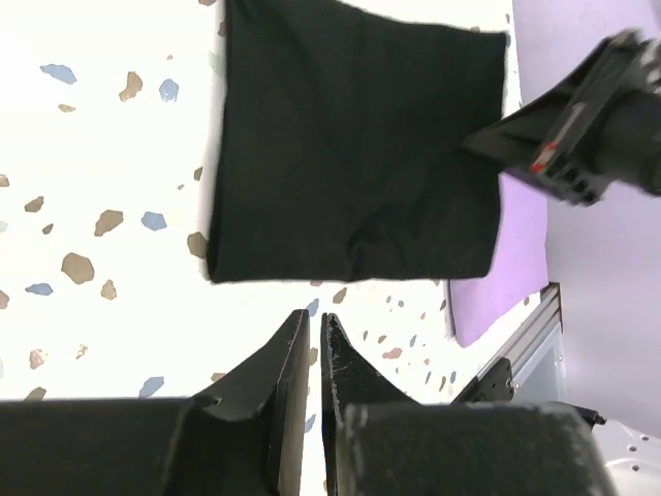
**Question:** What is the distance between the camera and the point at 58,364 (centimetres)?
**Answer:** 22 centimetres

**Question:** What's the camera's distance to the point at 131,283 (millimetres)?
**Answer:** 245 millimetres

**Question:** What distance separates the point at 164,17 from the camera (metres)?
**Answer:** 0.24 metres

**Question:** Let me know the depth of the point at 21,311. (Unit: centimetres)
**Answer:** 21 centimetres

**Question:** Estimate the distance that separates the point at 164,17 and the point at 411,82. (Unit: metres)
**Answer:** 0.20 metres

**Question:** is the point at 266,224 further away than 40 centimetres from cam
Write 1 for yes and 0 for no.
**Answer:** 0

